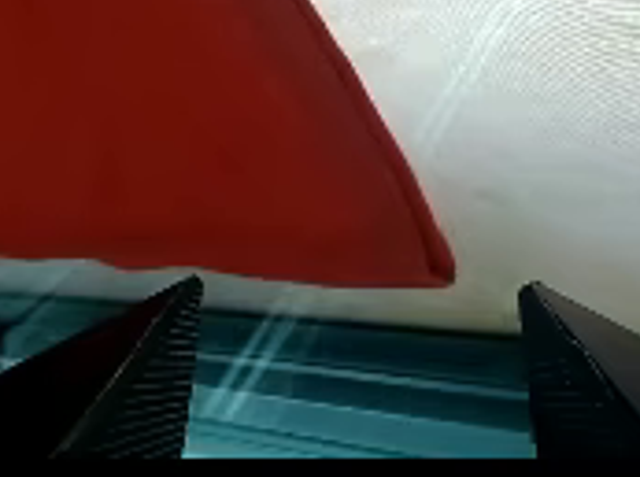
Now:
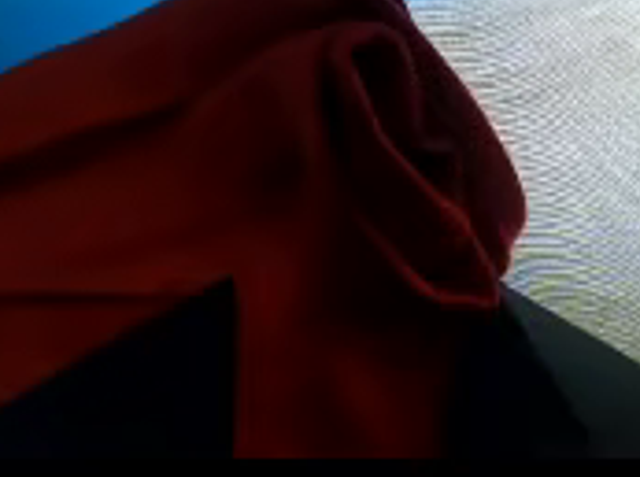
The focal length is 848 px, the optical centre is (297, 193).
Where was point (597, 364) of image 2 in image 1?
on the gripper
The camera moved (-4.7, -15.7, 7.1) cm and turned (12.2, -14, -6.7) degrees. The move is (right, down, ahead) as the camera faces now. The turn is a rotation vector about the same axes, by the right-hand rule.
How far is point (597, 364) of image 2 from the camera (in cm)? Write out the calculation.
Same point in image 1: it moves with the camera, so can't triangulate
Depth by eye: about 13.3 cm
